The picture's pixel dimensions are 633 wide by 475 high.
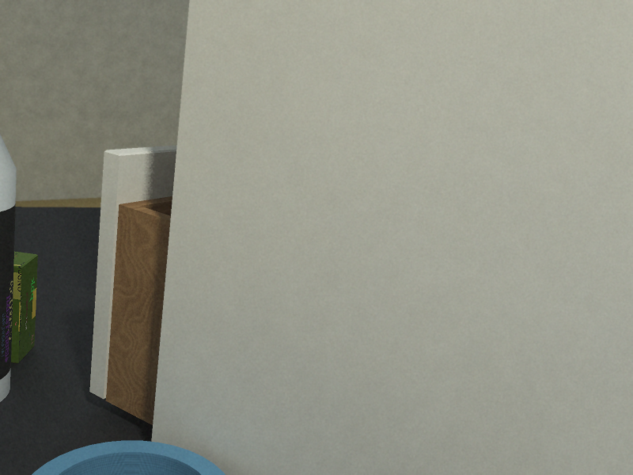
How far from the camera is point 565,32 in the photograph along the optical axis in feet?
0.837

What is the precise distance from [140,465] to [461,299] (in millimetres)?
189

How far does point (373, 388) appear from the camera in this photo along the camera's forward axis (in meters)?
0.320

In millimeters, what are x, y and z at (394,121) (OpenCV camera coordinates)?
(31, -46, 295)

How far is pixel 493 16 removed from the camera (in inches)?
10.54

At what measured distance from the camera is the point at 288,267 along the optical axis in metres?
0.335

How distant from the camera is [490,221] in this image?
0.919 ft

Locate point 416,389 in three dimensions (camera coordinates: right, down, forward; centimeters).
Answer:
(4.2, 6.3, 30.8)

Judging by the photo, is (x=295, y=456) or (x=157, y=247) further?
(x=157, y=247)

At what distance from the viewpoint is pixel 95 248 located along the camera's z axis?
0.743 metres

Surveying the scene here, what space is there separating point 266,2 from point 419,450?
0.666 feet

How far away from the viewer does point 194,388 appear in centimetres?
37.9

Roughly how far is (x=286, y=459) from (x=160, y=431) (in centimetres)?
8.3

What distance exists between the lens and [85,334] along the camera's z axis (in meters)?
0.547

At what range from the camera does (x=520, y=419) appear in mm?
286

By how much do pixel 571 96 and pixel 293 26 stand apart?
4.76 inches

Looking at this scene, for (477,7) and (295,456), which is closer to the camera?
(477,7)

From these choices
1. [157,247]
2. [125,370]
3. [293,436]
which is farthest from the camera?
[125,370]

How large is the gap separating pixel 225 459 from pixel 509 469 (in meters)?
0.150

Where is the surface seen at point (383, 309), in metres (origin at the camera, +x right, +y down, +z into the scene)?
(0.028, 0.030, 0.311)

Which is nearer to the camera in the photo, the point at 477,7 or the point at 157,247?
the point at 477,7

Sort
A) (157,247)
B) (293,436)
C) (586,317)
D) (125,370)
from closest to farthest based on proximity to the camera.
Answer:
(586,317), (293,436), (157,247), (125,370)
